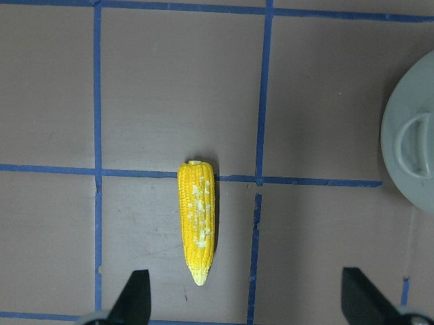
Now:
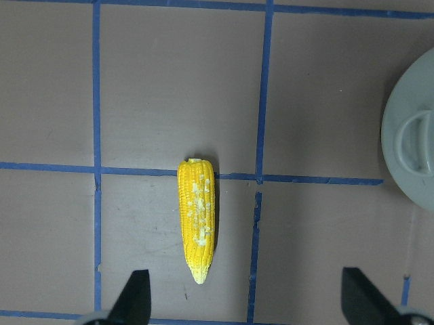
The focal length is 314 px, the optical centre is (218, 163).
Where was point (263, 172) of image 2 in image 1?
[263, 174]
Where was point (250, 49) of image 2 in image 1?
[250, 52]
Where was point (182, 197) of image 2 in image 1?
[182, 199]
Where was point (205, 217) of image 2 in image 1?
[205, 219]
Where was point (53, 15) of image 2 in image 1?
[54, 18]
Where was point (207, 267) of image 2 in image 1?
[207, 268]
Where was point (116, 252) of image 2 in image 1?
[117, 254]
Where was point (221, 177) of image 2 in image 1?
[221, 179]
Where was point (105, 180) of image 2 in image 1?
[106, 182]
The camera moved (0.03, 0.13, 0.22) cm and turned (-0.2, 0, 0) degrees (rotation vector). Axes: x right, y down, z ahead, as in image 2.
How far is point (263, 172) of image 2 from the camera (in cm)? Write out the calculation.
Same point in image 1: (263, 174)
Lens distortion: small
With the camera's turn undone = (263, 174) rotated by (0.2, 0, 0) degrees = (263, 173)
Disparity in y = 173 - 172 = 1 px, too small to triangulate
Depth by eye ≈ 46.2 cm
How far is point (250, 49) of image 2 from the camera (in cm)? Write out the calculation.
Same point in image 1: (250, 52)
Lens distortion: small
With the camera's turn undone = (250, 52) rotated by (0.2, 0, 0) degrees = (250, 51)
Disparity in y = 51 - 49 = 2 px, too small to triangulate
Depth by eye ≈ 43.8 cm
